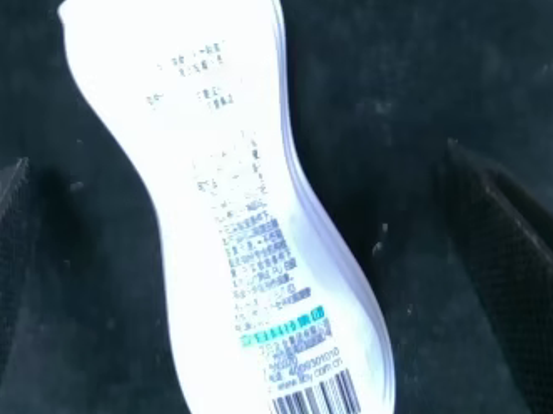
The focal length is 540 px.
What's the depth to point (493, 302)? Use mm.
~109 millimetres
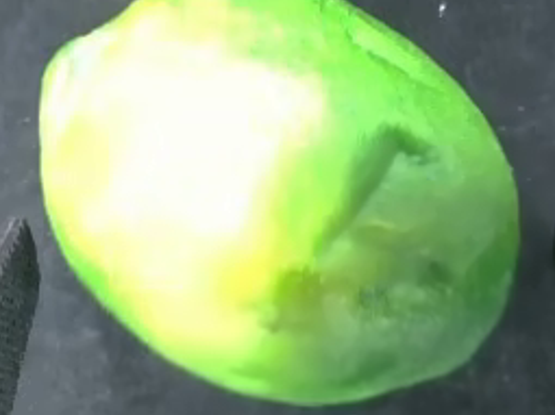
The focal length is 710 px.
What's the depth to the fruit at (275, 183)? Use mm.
~87 millimetres
